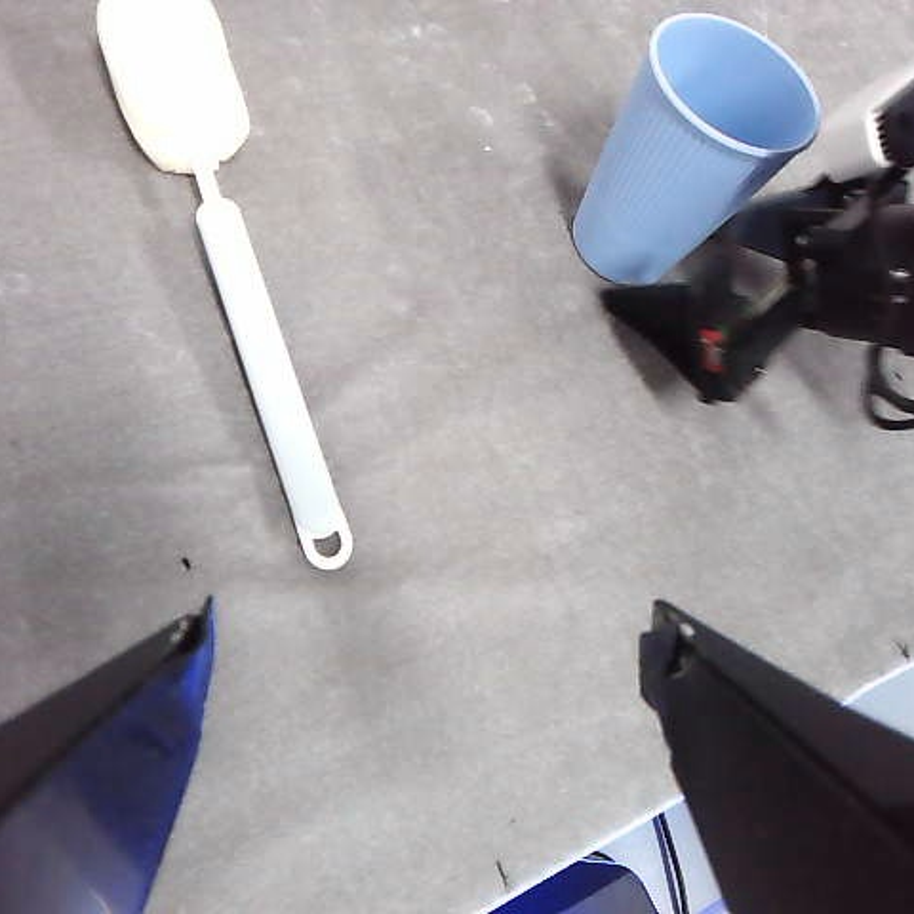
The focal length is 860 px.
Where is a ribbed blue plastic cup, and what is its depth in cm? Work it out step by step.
Pixel: (715, 94)
Endpoints: (615, 125), (758, 188)
Size in pixels = √((758 − 615)² + (188 − 125)²) = 156 px
True size ≈ 6.6 cm
Distance from the camera = focal length × true size / size in pixels = 860 × 6.6 / 156 = 36.4 cm
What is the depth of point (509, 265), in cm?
43.5
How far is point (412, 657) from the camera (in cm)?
33.1
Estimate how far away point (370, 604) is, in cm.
33.5
